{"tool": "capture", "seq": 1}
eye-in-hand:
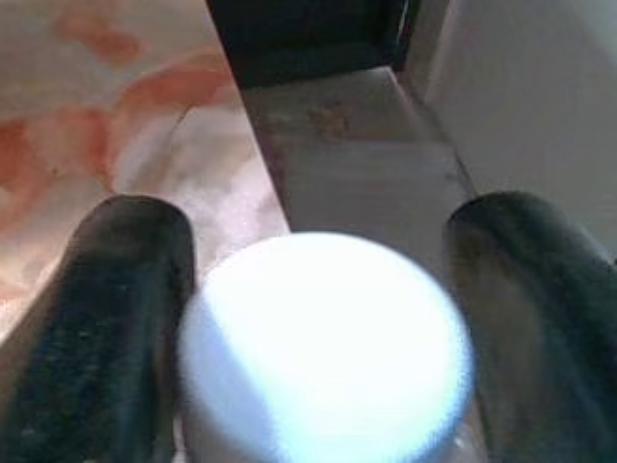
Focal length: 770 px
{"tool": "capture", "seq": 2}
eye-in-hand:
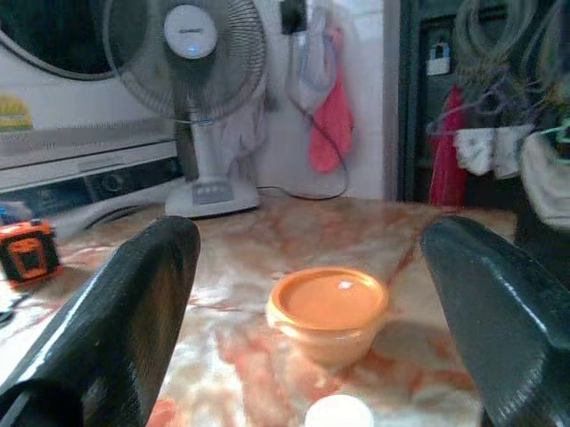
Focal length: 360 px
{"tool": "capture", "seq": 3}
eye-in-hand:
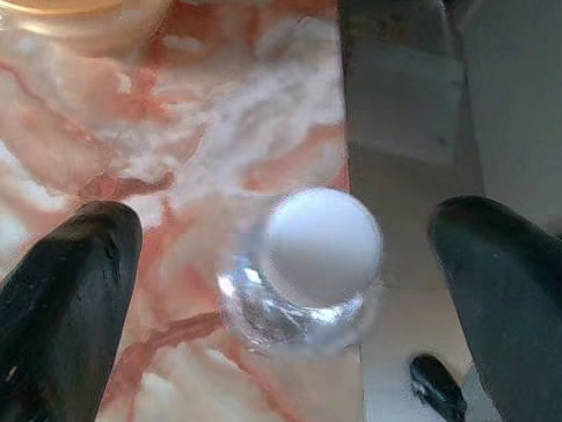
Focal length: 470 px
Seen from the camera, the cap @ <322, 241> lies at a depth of 11.4 cm.
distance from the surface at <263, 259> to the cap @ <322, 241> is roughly 1.5 cm
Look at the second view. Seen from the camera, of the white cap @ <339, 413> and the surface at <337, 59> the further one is the surface at <337, 59>.
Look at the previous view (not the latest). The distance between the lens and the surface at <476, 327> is 7.4 cm.
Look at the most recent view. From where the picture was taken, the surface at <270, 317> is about 13.5 cm away.
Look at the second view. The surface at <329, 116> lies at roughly 93.1 cm from the camera.
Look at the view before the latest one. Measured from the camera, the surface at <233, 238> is 70.2 cm away.
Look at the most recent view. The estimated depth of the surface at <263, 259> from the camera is 11.6 cm.
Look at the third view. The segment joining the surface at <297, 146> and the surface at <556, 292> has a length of 20.9 cm.
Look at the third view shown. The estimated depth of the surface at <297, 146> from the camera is 27.0 cm.
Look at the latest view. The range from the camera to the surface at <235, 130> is 26.9 cm.
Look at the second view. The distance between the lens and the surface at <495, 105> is 76.0 cm.
